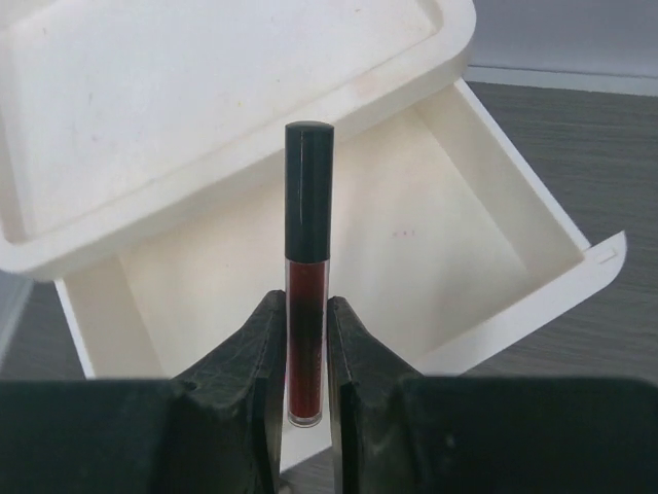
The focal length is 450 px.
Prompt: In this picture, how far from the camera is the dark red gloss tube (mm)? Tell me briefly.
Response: About 115mm from the camera.

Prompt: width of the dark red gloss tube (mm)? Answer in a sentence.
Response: I'd say 12mm.

